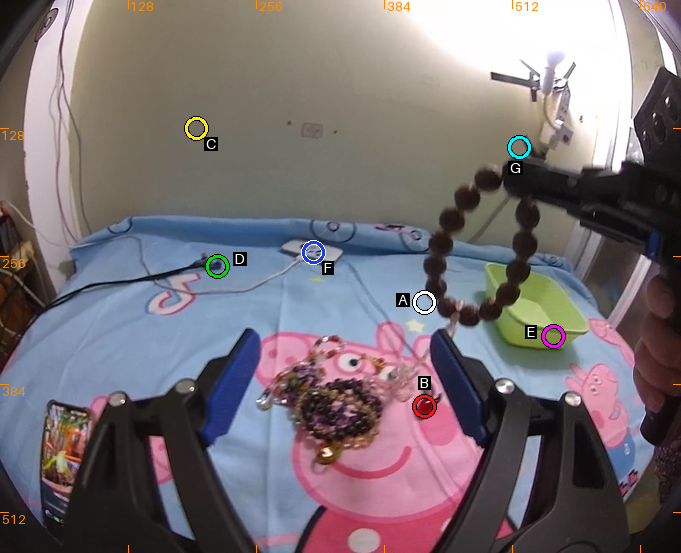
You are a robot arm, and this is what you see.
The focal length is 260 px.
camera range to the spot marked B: 8.5 inches
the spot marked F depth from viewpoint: 17.1 inches
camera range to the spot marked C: 13.7 inches
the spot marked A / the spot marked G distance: 15.9 inches
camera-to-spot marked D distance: 14.6 inches
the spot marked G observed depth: 16.7 inches
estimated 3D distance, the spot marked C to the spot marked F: 12.0 inches
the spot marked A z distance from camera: 14.7 inches
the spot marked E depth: 10.5 inches
